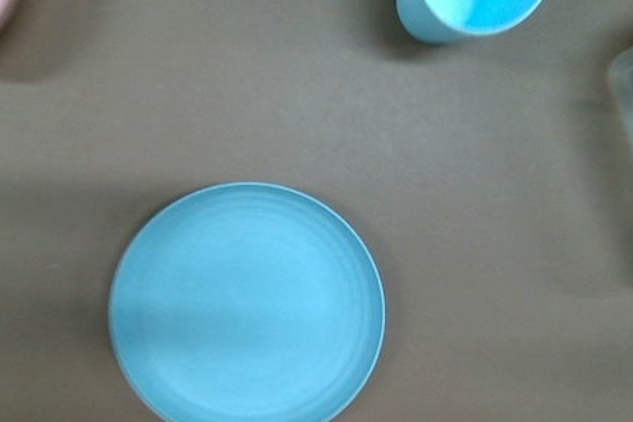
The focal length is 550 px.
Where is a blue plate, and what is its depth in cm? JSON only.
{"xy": [248, 304], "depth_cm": 41.3}
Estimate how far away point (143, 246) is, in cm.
39.8
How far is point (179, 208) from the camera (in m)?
0.393
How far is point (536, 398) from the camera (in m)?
0.437
